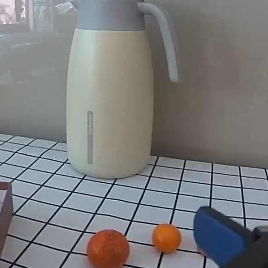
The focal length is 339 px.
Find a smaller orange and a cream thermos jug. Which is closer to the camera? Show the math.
Smaller orange: pixel (166, 238), depth: about 33.2 cm
Cream thermos jug: pixel (110, 89), depth: about 45.5 cm
Compare the depths: 33.2 < 45.5
Closer to the camera: smaller orange
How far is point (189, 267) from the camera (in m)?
0.32
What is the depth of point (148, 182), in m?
0.49
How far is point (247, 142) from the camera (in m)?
0.53
